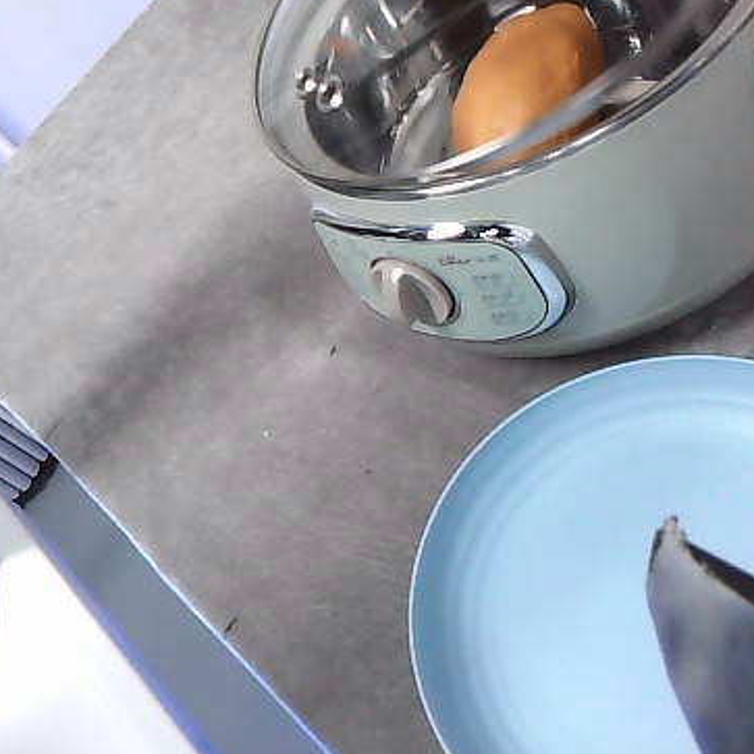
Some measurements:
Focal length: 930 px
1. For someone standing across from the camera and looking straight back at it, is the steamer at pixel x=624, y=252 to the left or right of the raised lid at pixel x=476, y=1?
left
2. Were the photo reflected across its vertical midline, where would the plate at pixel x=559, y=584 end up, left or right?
left
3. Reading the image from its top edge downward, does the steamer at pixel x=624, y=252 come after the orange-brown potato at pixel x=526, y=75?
yes
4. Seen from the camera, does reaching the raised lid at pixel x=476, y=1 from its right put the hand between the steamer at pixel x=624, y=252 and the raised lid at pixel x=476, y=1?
yes
